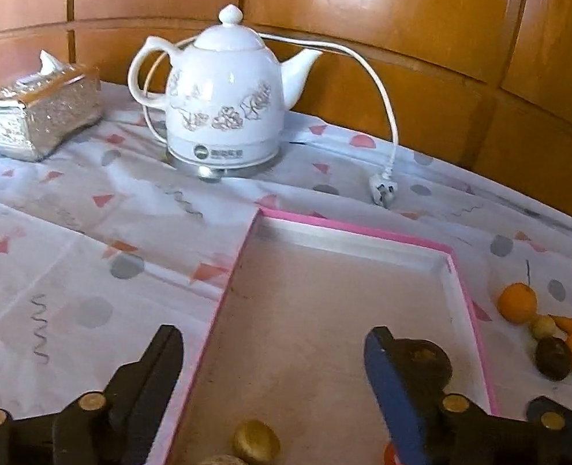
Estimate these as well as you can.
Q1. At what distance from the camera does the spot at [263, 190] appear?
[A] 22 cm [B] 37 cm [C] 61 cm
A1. B

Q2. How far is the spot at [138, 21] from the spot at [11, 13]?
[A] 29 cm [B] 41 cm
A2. B

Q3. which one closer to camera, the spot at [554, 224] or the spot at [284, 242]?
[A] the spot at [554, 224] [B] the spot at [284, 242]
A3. B

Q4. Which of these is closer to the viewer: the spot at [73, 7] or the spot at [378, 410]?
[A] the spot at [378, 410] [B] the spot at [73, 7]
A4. A

